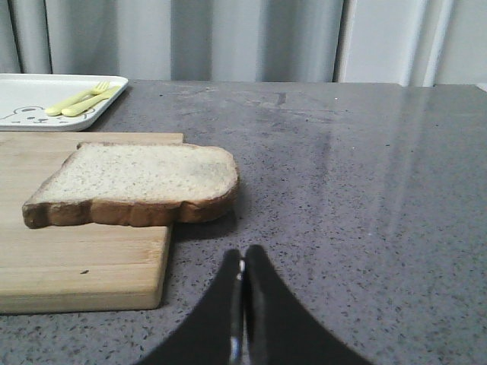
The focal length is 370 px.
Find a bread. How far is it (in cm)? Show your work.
Location: (138, 185)
Edges: (41, 186), (238, 183)
Span in the image = √((238 - 41)² + (186 - 183)²) = 197 px
Actual span ≈ 13.9 cm
Depth = focal length × actual span / span in the image = 370 × 13.9 / 197 = 26.1 cm
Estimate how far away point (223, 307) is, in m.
0.079
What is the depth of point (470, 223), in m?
0.297
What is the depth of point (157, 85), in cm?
68.5
